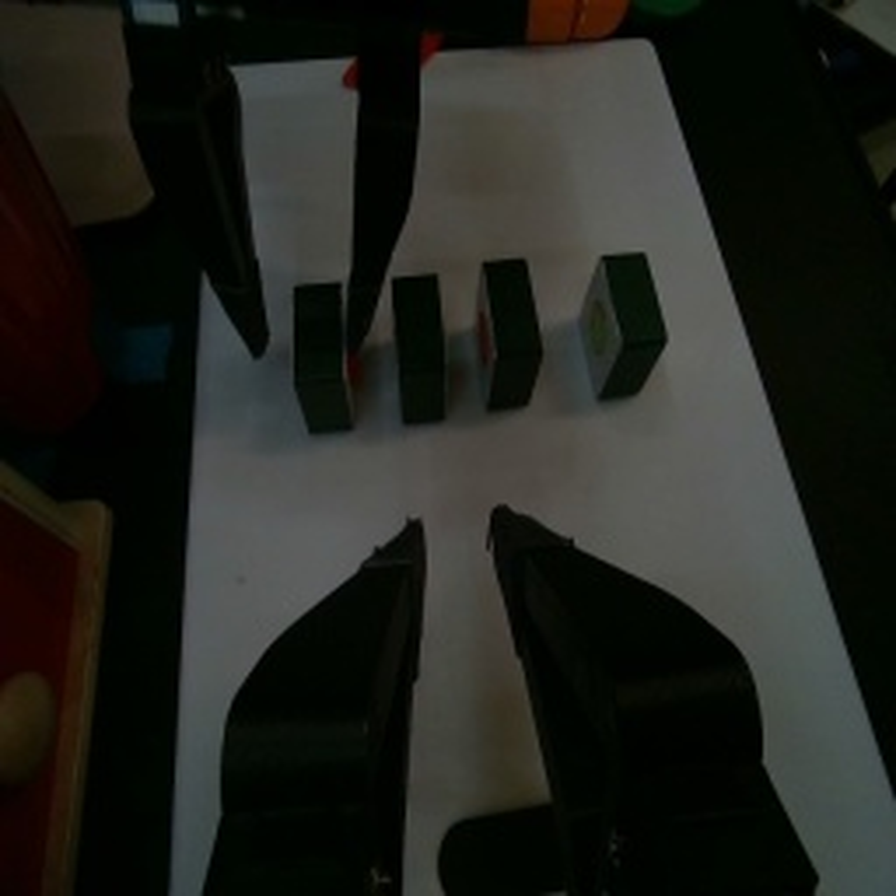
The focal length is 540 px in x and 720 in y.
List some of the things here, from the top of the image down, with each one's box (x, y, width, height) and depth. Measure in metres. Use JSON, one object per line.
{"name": "red object", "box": [343, 32, 98, 59], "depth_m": 0.293}
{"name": "red object", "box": [0, 91, 102, 343], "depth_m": 0.202}
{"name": "red object", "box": [0, 500, 77, 396], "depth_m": 0.177}

